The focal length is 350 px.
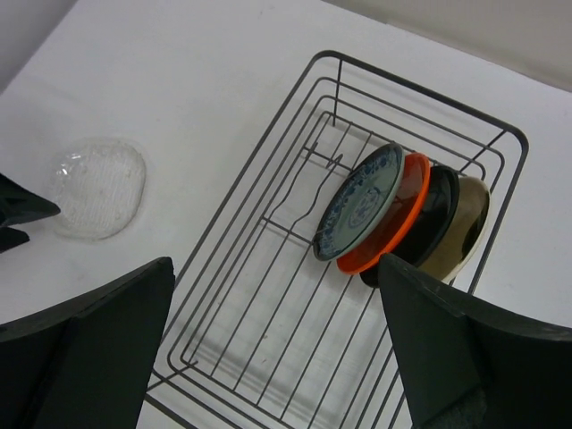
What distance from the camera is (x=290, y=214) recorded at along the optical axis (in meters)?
0.462

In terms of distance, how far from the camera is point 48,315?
0.088 meters

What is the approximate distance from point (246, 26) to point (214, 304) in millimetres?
420

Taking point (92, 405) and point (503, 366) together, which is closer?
point (503, 366)

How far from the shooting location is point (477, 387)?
7.1cm

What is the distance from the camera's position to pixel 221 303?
1.424 ft

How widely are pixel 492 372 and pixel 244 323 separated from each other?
38.7cm

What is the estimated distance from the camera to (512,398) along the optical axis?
0.201 ft

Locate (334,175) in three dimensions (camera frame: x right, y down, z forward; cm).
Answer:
(6.3, -5.6, 47.4)

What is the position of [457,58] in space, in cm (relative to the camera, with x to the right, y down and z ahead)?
(25.0, -23.5, 51.7)

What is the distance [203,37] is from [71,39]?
21.1cm

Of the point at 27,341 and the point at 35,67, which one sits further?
the point at 35,67

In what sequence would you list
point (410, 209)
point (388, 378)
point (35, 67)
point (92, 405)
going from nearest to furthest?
point (92, 405) < point (410, 209) < point (388, 378) < point (35, 67)

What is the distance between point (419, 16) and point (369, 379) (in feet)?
1.664

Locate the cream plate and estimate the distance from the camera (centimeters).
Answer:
(474, 223), 31.4 centimeters

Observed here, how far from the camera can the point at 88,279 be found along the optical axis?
450 mm

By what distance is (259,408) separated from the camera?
400 millimetres

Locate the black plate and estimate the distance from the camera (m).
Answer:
(444, 214), 0.318 m

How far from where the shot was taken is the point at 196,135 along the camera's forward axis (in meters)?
0.498
